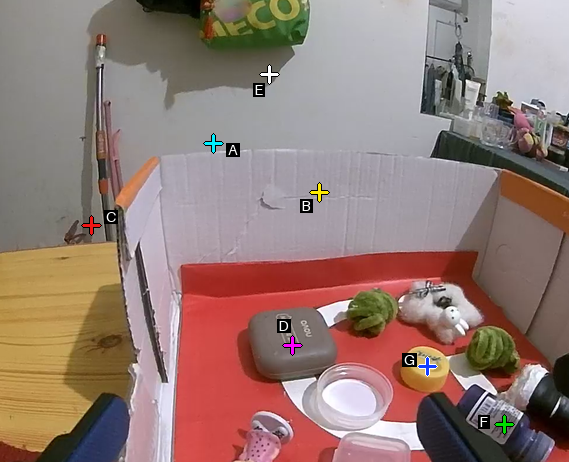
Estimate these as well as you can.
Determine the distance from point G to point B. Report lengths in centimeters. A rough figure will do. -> 14 cm
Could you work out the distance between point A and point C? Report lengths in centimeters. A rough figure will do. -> 57 cm
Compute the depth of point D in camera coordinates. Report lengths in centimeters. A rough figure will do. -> 19 cm
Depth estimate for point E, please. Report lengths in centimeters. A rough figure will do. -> 115 cm
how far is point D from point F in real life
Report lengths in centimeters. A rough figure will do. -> 12 cm
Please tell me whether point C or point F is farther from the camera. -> point C
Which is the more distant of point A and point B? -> point A
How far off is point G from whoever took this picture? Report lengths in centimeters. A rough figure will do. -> 19 cm
